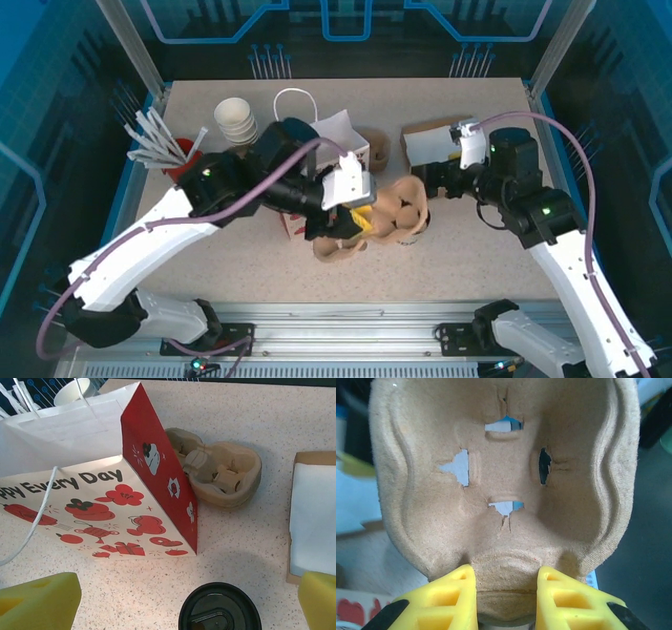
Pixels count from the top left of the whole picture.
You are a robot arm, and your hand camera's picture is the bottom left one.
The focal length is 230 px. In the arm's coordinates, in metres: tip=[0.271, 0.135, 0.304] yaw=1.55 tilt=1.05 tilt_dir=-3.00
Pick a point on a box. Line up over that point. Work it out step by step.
Box: at (332, 513)
Where the gripper would land: (235, 620)
Gap right in the image ≈ 0.154 m
Gap up in the image ≈ 0.147 m
Image right, in the arm's axes = (cos(yaw), sin(yaw)) = (cos(1.55), sin(1.55)) = (0.021, 1.000)
Image up, in the arm's axes = (-sin(yaw), cos(yaw)) = (-1.000, 0.021)
Move = gap right * image right + gap up * image up = 0.154 * (0.021, 1.000) + 0.147 * (-1.000, 0.021) = (-0.144, 0.157) m
Target = tip + move = (0.271, 0.135) + (-0.144, 0.157) = (0.127, 0.292) m
Length of the move = sqrt((-0.144)^2 + 0.157^2) = 0.213 m
Lined up before moving (within 0.02 m)? 0.213 >= 0.02, so no
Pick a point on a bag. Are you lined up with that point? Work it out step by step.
Bag: at (114, 489)
Where the gripper would land: (235, 620)
Gap right in the image ≈ -0.098 m
Gap up in the image ≈ 0.113 m
Image right, in the arm's axes = (cos(yaw), sin(yaw)) = (cos(1.55), sin(1.55)) = (0.021, 1.000)
Image up, in the arm's axes = (-sin(yaw), cos(yaw)) = (-1.000, 0.021)
Move = gap right * image right + gap up * image up = -0.098 * (0.021, 1.000) + 0.113 * (-1.000, 0.021) = (-0.115, -0.096) m
Target = tip + move = (0.271, 0.135) + (-0.115, -0.096) = (0.156, 0.039) m
Length of the move = sqrt((-0.115)^2 + (-0.096)^2) = 0.150 m
Lined up (within 0.02 m)? 0.150 >= 0.02, so no
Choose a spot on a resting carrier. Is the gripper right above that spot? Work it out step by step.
Resting carrier: at (222, 469)
Where the gripper would land: (235, 620)
Gap right in the image ≈ 0.000 m
Gap up in the image ≈ 0.250 m
Image right, in the arm's axes = (cos(yaw), sin(yaw)) = (cos(1.55), sin(1.55)) = (0.021, 1.000)
Image up, in the arm's axes = (-sin(yaw), cos(yaw)) = (-1.000, 0.021)
Move = gap right * image right + gap up * image up = 0.000 * (0.021, 1.000) + 0.250 * (-1.000, 0.021) = (-0.250, 0.005) m
Target = tip + move = (0.271, 0.135) + (-0.250, 0.005) = (0.021, 0.140) m
Length of the move = sqrt((-0.250)^2 + 0.005^2) = 0.250 m
Lined up (within 0.02 m)? 0.250 >= 0.02, so no
